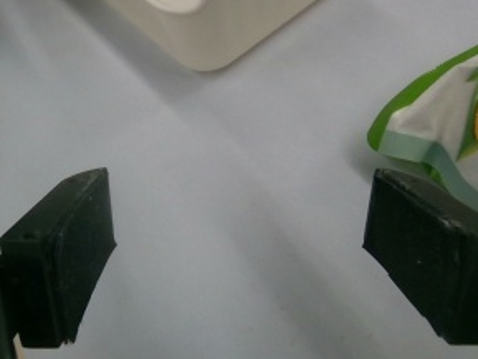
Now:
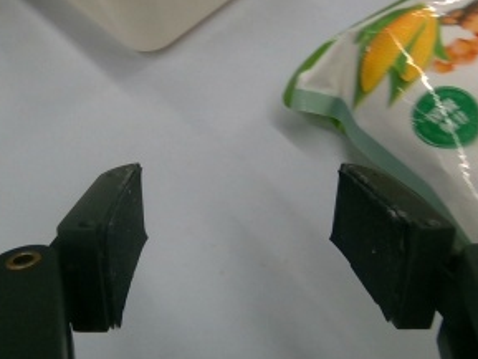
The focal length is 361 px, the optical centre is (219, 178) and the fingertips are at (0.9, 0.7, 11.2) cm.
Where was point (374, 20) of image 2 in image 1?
out of view
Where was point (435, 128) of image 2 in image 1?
out of view
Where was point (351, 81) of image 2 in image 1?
[459, 126]
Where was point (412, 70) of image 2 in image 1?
out of view
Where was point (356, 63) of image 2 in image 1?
[468, 106]
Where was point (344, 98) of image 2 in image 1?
[445, 144]
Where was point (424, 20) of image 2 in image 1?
out of view
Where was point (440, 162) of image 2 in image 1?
out of view
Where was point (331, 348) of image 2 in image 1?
out of view
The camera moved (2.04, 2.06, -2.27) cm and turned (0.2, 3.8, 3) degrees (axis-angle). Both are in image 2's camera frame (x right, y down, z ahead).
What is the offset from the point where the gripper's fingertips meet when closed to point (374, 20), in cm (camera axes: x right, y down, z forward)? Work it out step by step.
Same point in image 1: out of view, so can't triangulate
Estimated depth ≈ 16.4 cm
Right of the camera = (x − centre x) × depth ÷ focal length = (374 − 219) × 16.4 ÷ 361 = 7.0 cm
Down from the camera = (y − centre y) × depth ÷ focal length = (20 − 178) × 16.4 ÷ 361 = -7.2 cm
From the fingertips = (right, down, depth) − fingertips = (7.0, -7.2, 16.4) − (0.9, 0.7, 11.2) = (6.1, -7.9, 5.2) cm
Is that point where the fingertips would close? no
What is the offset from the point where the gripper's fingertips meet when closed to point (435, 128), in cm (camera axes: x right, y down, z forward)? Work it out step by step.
Same point in image 1: out of view, so can't triangulate
Estimated depth ≈ 14.0 cm
Right of the camera = (x − centre x) × depth ÷ focal length = (435 − 219) × 14.0 ÷ 361 = 8.4 cm
Down from the camera = (y − centre y) × depth ÷ focal length = (128 − 178) × 14.0 ÷ 361 = -1.9 cm
From the fingertips = (right, down, depth) − fingertips = (8.4, -1.9, 14.0) − (0.9, 0.7, 11.2) = (7.5, -2.6, 2.8) cm
Is that point where the fingertips would close? no
